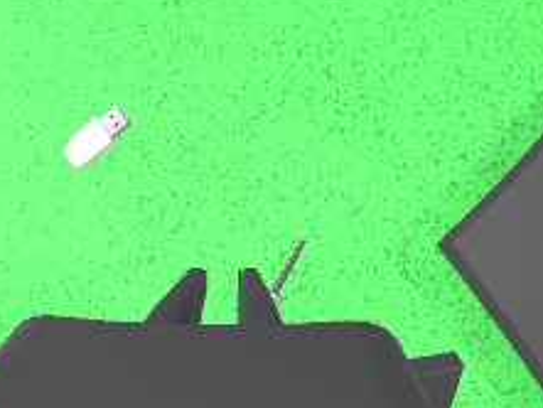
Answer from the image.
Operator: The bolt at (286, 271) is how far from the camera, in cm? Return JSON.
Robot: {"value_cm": 18}
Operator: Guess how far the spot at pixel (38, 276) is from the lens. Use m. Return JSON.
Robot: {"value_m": 0.20}
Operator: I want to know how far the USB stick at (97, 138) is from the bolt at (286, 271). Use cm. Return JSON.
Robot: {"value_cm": 11}
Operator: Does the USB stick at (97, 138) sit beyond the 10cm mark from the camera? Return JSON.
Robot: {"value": true}
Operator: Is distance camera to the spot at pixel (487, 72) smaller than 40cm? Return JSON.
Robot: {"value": true}
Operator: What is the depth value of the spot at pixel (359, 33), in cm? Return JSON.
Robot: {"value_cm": 20}
